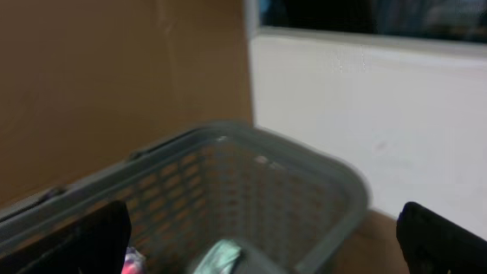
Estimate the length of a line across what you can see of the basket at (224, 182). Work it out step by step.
Physical size ≈ 38.3 cm
Edge pixels: (35, 196), (367, 198)
Size in pixels = sqrt((367 - 35)^2 + (198 - 196)^2) = 332 px
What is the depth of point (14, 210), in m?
0.310
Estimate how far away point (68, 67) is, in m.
0.442
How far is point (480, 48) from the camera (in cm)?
44.8
